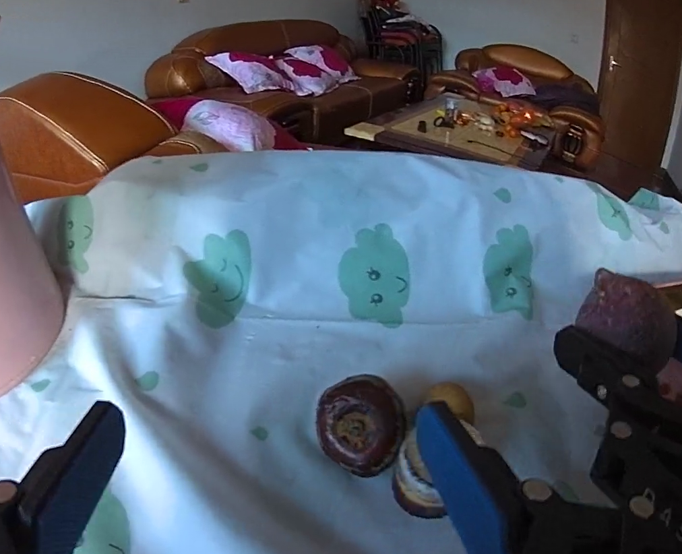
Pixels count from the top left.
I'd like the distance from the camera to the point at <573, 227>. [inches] 10.5 in
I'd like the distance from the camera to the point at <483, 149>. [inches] 60.6 in
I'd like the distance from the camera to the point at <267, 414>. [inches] 7.1 in
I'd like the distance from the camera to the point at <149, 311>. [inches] 8.4 in
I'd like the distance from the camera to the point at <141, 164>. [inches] 10.3 in
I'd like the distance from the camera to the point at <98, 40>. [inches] 68.3 in
